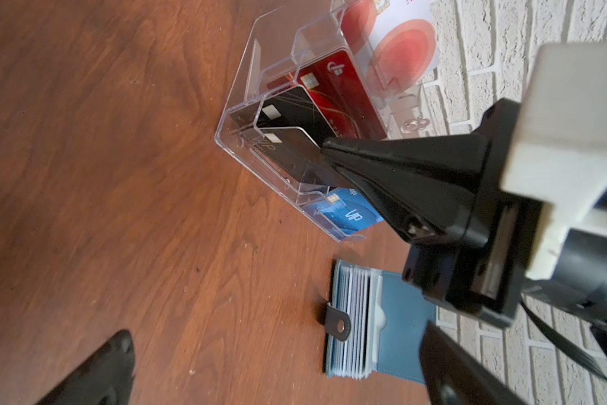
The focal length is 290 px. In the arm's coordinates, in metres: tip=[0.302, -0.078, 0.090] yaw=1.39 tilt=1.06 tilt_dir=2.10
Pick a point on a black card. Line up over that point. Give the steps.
Black card: pixel (284, 155)
Spot straight below the gripper: (138, 302)
Gap right in the picture: about 0.084 m
Gap up in the picture: about 0.077 m
Picture right, in the arm's axes = (cos(yaw), sin(yaw)) = (cos(1.39), sin(1.39)) = (0.180, 0.984)
Picture up, in the arm's axes = (-sin(yaw), cos(yaw)) = (-0.984, 0.180)
Move = gap right * picture right + gap up * picture up = 0.084 * (0.180, 0.984) + 0.077 * (-0.984, 0.180) = (-0.061, 0.097) m
Target = tip + move = (0.302, -0.078) + (-0.061, 0.097) = (0.241, 0.019) m
Distance to move = sqrt((-0.061)^2 + 0.097^2) = 0.115 m
Lined up to begin with (within 0.02 m)? 0.115 >= 0.02, so no
